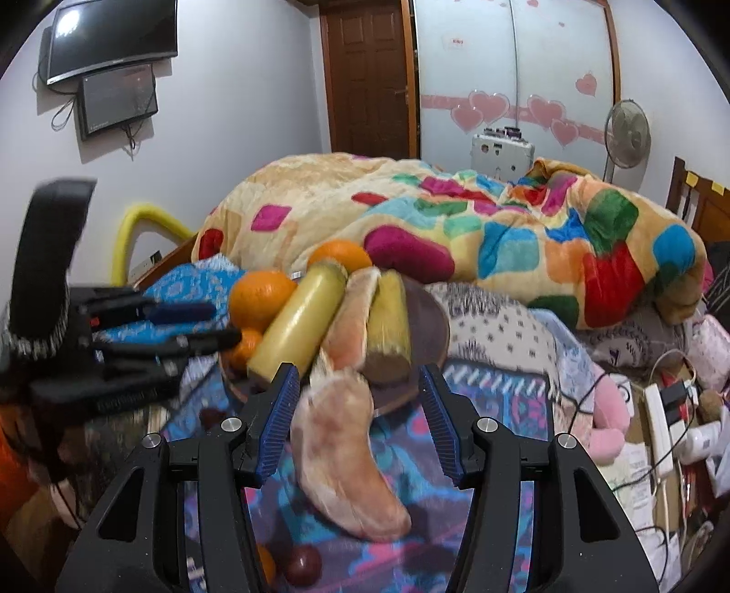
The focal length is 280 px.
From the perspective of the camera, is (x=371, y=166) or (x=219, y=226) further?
(x=371, y=166)

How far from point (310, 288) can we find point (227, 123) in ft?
5.799

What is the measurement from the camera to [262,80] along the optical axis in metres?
1.485

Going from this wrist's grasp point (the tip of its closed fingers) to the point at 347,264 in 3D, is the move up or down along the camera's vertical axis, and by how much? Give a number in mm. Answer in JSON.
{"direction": "up", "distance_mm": 71}

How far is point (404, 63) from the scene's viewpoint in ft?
5.802

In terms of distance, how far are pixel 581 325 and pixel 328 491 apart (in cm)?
48.4

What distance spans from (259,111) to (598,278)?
6.971 feet

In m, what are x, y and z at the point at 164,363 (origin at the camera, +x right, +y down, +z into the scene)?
(-0.097, 0.031, 0.116)

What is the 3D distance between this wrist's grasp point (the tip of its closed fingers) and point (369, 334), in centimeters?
6.7

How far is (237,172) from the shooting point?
1576mm

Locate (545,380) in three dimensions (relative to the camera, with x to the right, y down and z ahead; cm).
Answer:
(15.2, 6.3, 18.4)

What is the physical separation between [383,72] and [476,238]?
239.4cm

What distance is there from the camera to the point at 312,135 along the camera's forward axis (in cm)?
232.9

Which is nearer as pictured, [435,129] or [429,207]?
[429,207]

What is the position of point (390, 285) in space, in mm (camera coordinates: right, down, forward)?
(29, -15, 243)

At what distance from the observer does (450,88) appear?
1.414 m

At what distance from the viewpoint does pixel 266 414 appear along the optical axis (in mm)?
79

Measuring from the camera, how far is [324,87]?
2.123 meters

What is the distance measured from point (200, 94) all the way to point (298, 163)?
42.65 inches

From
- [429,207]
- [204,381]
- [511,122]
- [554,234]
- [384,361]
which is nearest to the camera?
[384,361]

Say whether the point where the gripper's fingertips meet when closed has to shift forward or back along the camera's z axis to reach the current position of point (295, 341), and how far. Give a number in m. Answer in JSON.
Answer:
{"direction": "forward", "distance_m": 0.055}

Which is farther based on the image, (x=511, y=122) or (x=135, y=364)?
(x=511, y=122)

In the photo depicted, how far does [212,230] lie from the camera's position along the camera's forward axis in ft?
2.233

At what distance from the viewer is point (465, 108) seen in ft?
4.816

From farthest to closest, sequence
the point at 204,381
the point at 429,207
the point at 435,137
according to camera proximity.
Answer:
the point at 435,137 → the point at 429,207 → the point at 204,381

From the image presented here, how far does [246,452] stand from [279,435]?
1.6cm

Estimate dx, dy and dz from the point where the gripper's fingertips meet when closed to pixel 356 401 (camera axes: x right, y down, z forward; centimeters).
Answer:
(-0.1, 1.7, 1.7)
